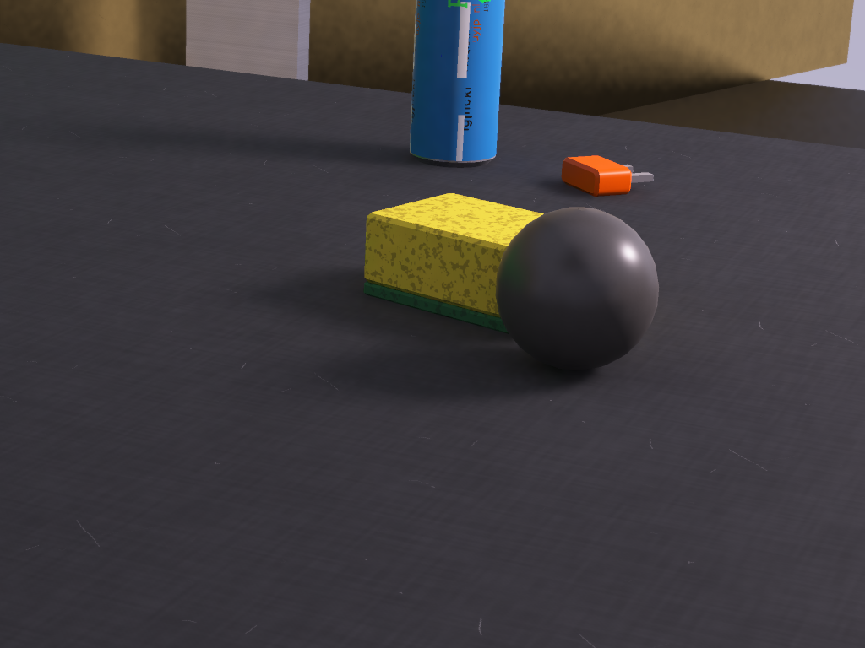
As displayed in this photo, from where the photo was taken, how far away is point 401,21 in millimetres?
4223

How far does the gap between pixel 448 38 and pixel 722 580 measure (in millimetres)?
584

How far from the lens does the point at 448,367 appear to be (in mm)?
774

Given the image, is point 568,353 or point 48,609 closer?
point 48,609

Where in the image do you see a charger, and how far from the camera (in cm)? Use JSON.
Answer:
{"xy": [601, 175], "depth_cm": 107.3}

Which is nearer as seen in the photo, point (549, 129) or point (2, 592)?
point (2, 592)

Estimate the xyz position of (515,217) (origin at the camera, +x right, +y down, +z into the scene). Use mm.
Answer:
(38, -49, 863)

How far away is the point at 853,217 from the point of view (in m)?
1.061

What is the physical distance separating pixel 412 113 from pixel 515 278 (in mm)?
407

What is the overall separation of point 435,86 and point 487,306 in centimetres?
32.6

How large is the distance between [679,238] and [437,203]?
0.568 feet

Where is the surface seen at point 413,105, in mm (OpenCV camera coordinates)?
(-11, -132, 1139)

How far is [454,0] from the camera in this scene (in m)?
1.103

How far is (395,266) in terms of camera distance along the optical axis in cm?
85.2

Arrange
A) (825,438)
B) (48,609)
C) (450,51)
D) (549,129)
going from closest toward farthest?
(48,609) → (825,438) → (450,51) → (549,129)

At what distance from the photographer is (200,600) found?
0.556 m

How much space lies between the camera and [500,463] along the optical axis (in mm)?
673

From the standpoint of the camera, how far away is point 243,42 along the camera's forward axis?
3577mm
